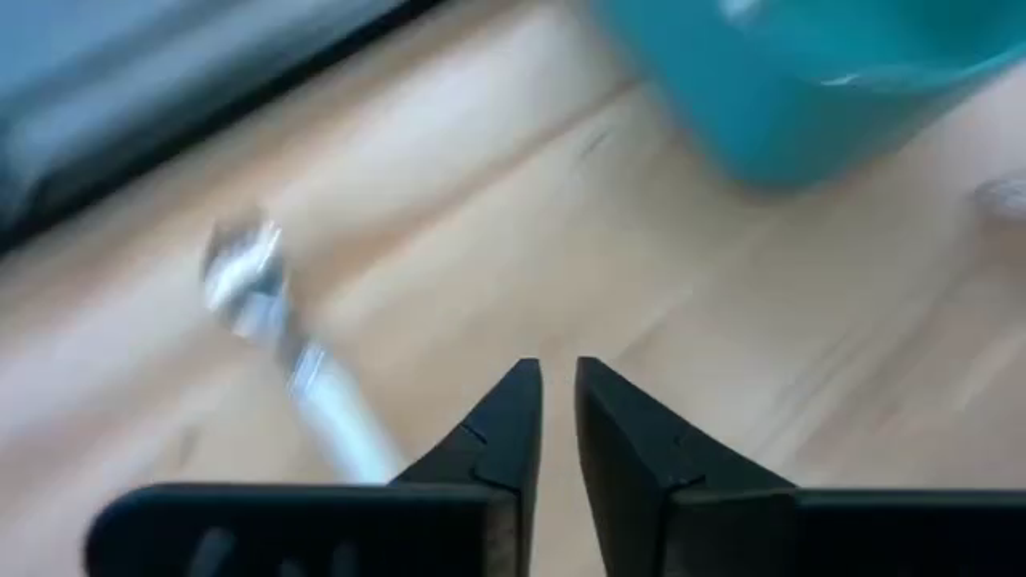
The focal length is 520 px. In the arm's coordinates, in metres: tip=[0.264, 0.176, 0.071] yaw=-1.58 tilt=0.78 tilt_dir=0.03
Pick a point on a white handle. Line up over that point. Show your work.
White handle: at (337, 411)
Where the gripper would land: (554, 445)
Error right in the image ≈ -0.078 m
Error up in the image ≈ 0.011 m
Image right, in the arm's axes = (cos(yaw), sin(yaw)) = (cos(-1.58), sin(-1.58)) = (-0.009, -1.000)
Image up, in the arm's axes = (-sin(yaw), cos(yaw)) = (1.000, -0.009)
Move = error right × image right + error up × image up = -0.078 × (-0.009, -1.000) + 0.011 × (1.000, -0.009) = (0.012, 0.078) m
New position = tip + move = (0.264, 0.176) + (0.012, 0.078) = (0.276, 0.254) m
Length of the move = √(0.012² + 0.078²) = 0.079 m
Lined up before moving (within 0.02 m)? 0.079 ≥ 0.02, so no
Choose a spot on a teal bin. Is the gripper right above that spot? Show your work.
Teal bin: at (807, 82)
Where the gripper would land: (554, 445)
Error right in the image ≈ 0.070 m
Error up in the image ≈ 0.085 m
Image right, in the arm's axes = (cos(yaw), sin(yaw)) = (cos(-1.58), sin(-1.58)) = (-0.009, -1.000)
Image up, in the arm's axes = (-sin(yaw), cos(yaw)) = (1.000, -0.009)
Move = error right × image right + error up × image up = 0.070 × (-0.009, -1.000) + 0.085 × (1.000, -0.009) = (0.084, -0.071) m
New position = tip + move = (0.264, 0.176) + (0.084, -0.071) = (0.348, 0.105) m
Length of the move = √(0.084² + (-0.071)²) = 0.110 m
Lined up (within 0.02 m)? 0.110 ≥ 0.02, so no
